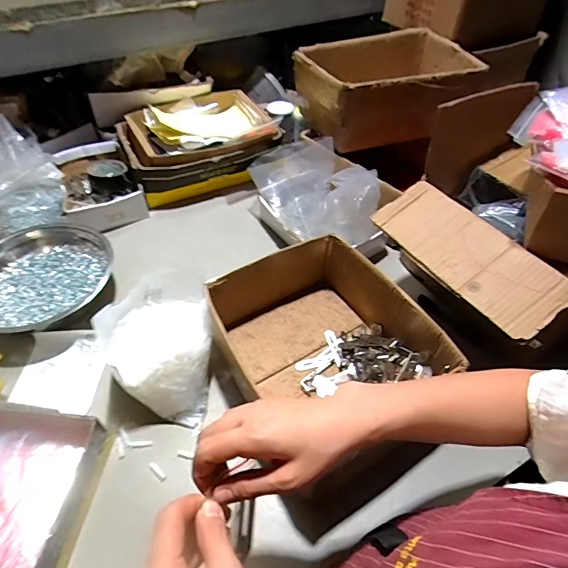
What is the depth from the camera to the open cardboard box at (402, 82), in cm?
89.8
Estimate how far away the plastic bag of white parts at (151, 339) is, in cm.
61.4
